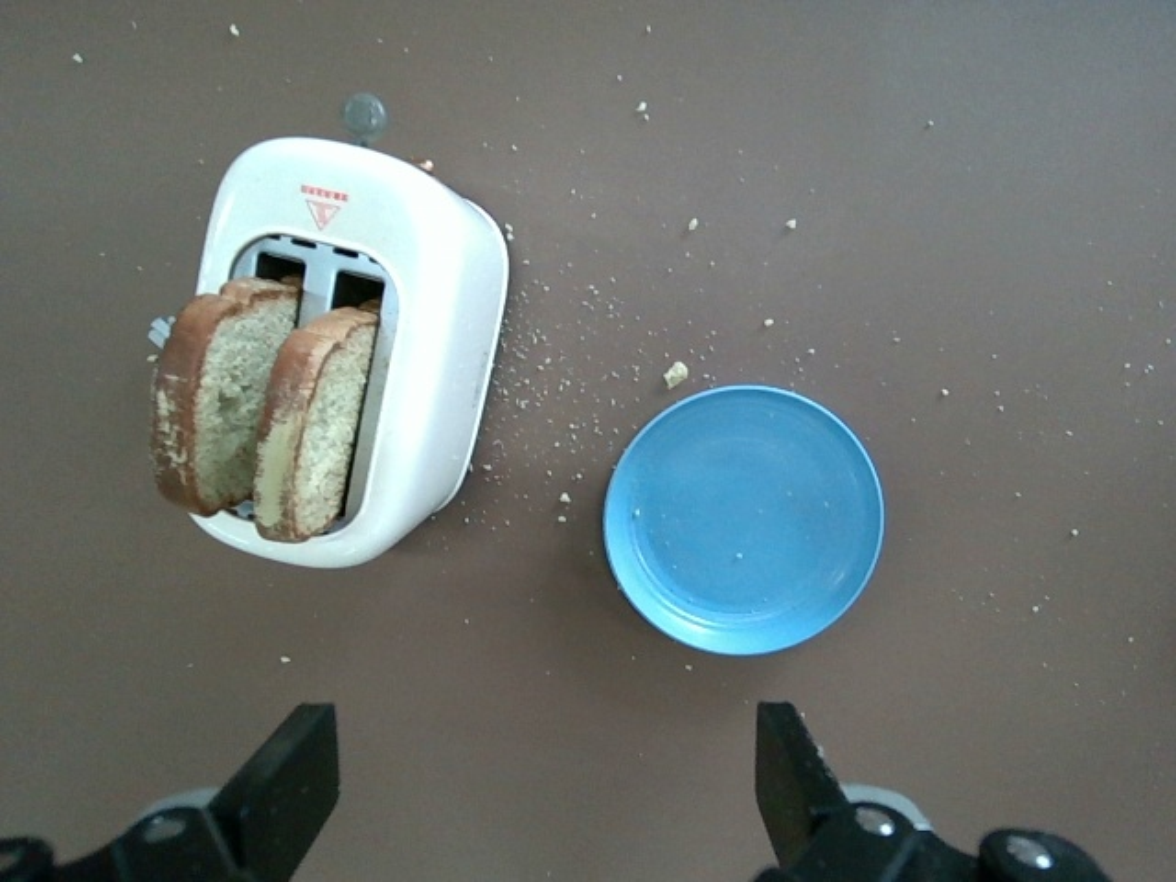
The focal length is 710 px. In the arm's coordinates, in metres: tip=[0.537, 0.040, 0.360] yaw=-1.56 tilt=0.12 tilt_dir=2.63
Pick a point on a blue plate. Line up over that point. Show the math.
Blue plate: pixel (745, 519)
Spot straight below the gripper: (608, 440)
Gap right in the picture ≈ 0.098 m
Gap up in the picture ≈ -0.059 m
Picture right, in the arm's axes = (cos(yaw), sin(yaw)) = (cos(-1.56), sin(-1.56)) = (0.011, -1.000)
Picture up, in the arm's axes = (-sin(yaw), cos(yaw)) = (1.000, 0.011)
Move = gap right × picture right + gap up × picture up = 0.098 × (0.011, -1.000) + (-0.059) × (1.000, 0.011) = (-0.058, -0.099) m
Target = tip + move = (0.537, 0.040) + (-0.058, -0.099) = (0.479, -0.059) m
Length of the move = √((-0.058)² + (-0.099)²) = 0.115 m
Lined up before moving (within 0.02 m)? 0.115 ≥ 0.02, so no
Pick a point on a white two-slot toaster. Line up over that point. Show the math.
White two-slot toaster: pixel (350, 219)
Spot straight below the gripper: (608, 440)
Gap right in the picture ≈ -0.118 m
Gap up in the picture ≈ 0.139 m
Picture right, in the arm's axes = (cos(yaw), sin(yaw)) = (cos(-1.56), sin(-1.56)) = (0.011, -1.000)
Picture up, in the arm's axes = (-sin(yaw), cos(yaw)) = (1.000, 0.011)
Move = gap right × picture right + gap up × picture up = -0.118 × (0.011, -1.000) + 0.139 × (1.000, 0.011) = (0.138, 0.120) m
Target = tip + move = (0.537, 0.040) + (0.138, 0.120) = (0.675, 0.160) m
Length of the move = √(0.138² + 0.120²) = 0.183 m
Lined up before moving (within 0.02 m)? 0.183 ≥ 0.02, so no
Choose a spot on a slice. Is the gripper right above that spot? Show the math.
Slice: pixel (217, 353)
Spot straight below the gripper: (608, 440)
Gap right in the picture ≈ -0.157 m
Gap up in the picture ≈ 0.079 m
Picture right, in the arm's axes = (cos(yaw), sin(yaw)) = (cos(-1.56), sin(-1.56)) = (0.011, -1.000)
Picture up, in the arm's axes = (-sin(yaw), cos(yaw)) = (1.000, 0.011)
Move = gap right × picture right + gap up × picture up = -0.157 × (0.011, -1.000) + 0.079 × (1.000, 0.011) = (0.077, 0.158) m
Target = tip + move = (0.537, 0.040) + (0.077, 0.158) = (0.614, 0.198) m
Length of the move = √(0.077² + 0.158²) = 0.176 m
Lined up (within 0.02 m)? 0.176 ≥ 0.02, so no
